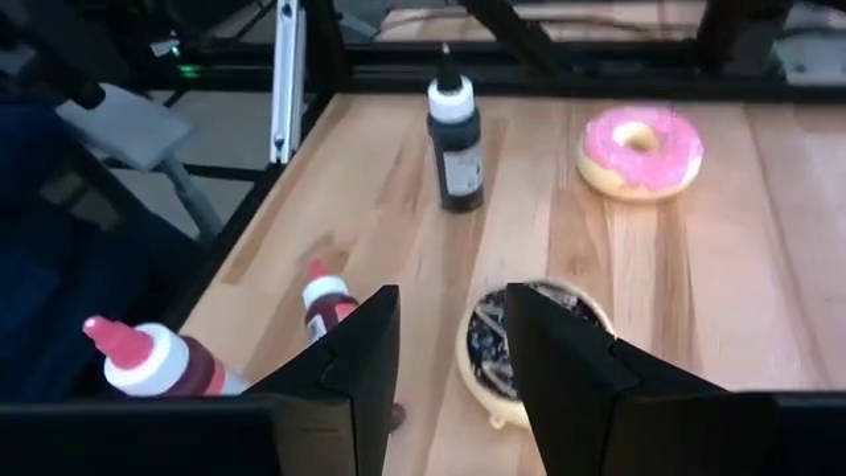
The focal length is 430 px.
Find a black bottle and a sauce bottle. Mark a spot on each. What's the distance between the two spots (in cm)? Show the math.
Black bottle: at (454, 119), depth ~ 25.8 cm
Sauce bottle: at (331, 304), depth ~ 24.2 cm
Offset across the image ~ 12.9 cm
Depth offset = 25.8 - 24.2 = 1.6 cm
Straight-line distance = sqrt(offset across the image**2 + depth offset**2) = sqrt(12.9**2 + 1.6**2) = 13.0 cm
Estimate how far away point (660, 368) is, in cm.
6.5
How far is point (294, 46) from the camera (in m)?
0.382
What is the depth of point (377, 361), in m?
0.072
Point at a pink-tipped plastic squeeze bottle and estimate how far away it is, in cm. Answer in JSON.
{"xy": [160, 364], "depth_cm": 17.0}
